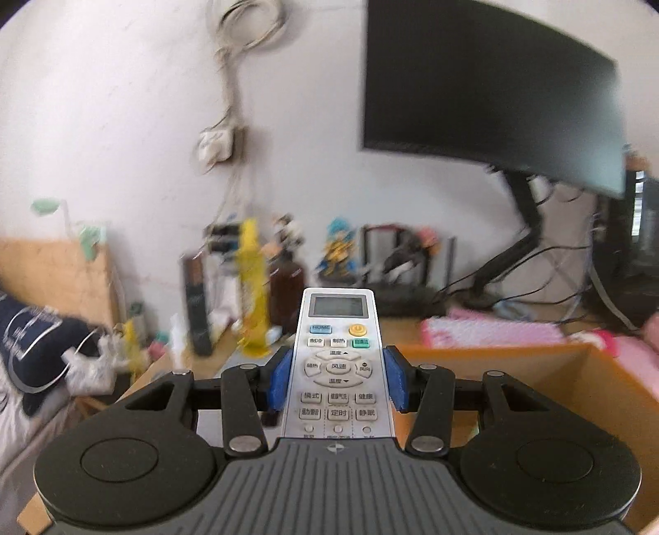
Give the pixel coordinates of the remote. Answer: (338, 362)
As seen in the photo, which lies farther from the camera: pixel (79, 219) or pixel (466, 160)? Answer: Pixel (79, 219).
